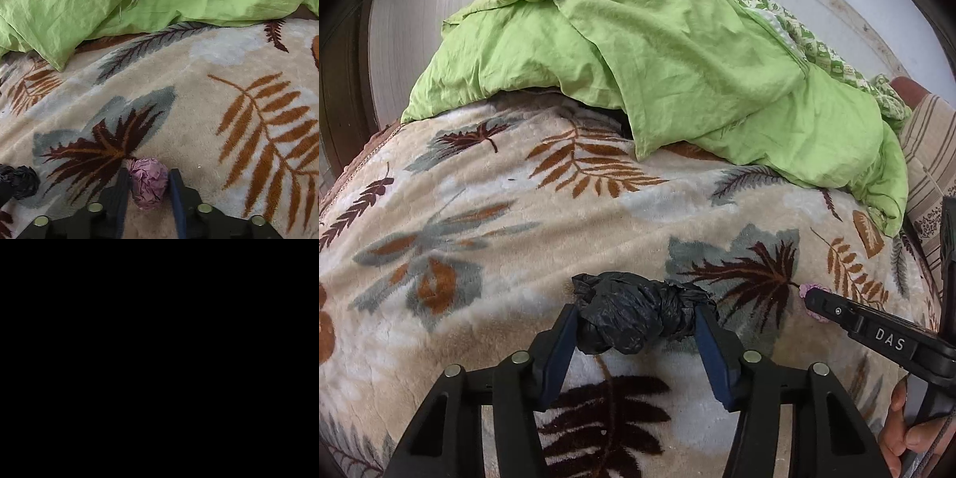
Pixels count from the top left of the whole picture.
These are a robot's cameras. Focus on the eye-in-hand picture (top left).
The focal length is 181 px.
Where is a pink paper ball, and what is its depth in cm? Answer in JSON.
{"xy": [148, 183], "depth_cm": 10.9}
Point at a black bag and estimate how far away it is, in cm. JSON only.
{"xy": [12, 180], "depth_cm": 13.2}
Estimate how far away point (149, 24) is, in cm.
24.5
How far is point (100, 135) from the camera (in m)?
0.160
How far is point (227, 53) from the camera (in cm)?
18.3
